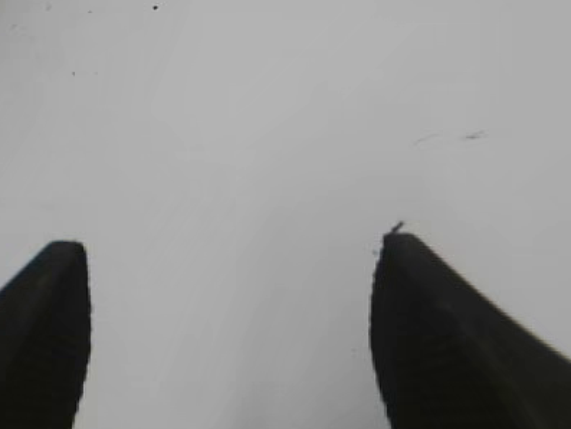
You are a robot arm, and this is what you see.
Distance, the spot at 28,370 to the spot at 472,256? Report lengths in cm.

I get 32.7 cm.

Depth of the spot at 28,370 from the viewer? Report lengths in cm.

The spot at 28,370 sits about 8.9 cm away.

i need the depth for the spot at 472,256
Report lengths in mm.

Roughly 389 mm from the viewpoint.

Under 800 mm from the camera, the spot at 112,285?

yep

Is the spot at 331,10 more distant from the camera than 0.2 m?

yep

